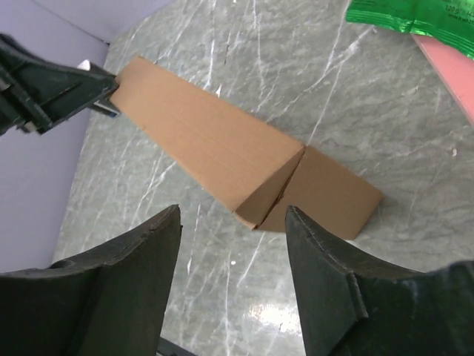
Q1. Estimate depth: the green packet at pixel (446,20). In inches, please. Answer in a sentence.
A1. Measured from the camera, the green packet at pixel (446,20) is 9.7 inches away.

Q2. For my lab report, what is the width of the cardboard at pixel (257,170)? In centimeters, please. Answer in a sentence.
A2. The real width of the cardboard at pixel (257,170) is roughly 6.1 centimeters.

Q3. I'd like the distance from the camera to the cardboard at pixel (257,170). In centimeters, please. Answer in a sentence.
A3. In camera coordinates, the cardboard at pixel (257,170) has a depth of 18.0 centimeters.

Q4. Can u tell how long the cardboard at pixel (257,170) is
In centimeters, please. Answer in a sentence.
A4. The span of the cardboard at pixel (257,170) along its longest direction is 30.1 centimeters.

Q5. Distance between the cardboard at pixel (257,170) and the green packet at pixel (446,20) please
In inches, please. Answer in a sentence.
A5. A straight line from the cardboard at pixel (257,170) to the green packet at pixel (446,20) would be 8.7 inches long.

